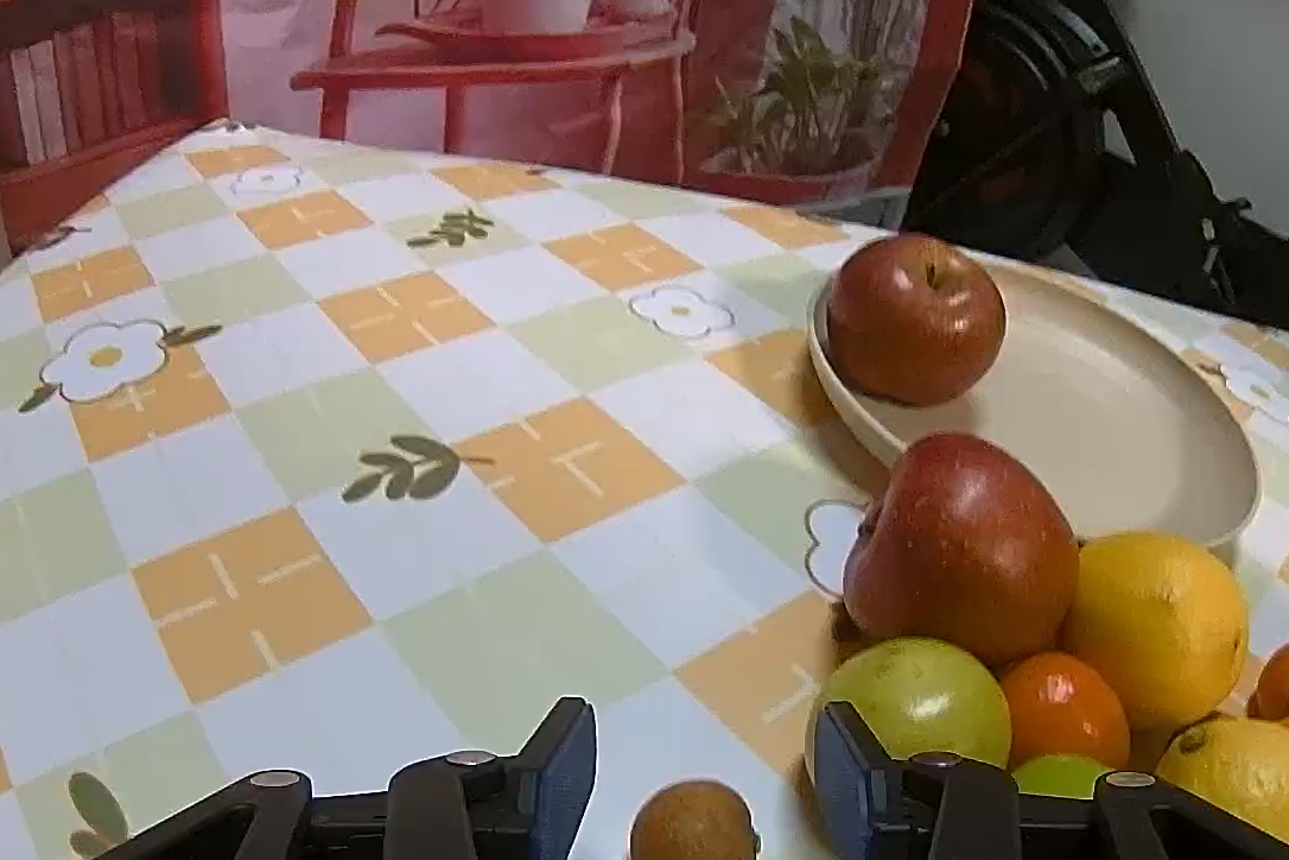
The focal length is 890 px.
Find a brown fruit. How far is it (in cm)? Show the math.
Position in the image: (692, 846)
Edge pixels: (629, 847), (757, 847)
Size in pixels = 757 - 629 = 128 px
Actual size ≈ 2.7 cm
Depth = focal length * actual size / size in pixels = 890 * 2.7 / 128 = 18.8 cm
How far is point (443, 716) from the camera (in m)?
0.21
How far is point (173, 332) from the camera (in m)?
0.30
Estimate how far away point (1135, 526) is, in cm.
30.7
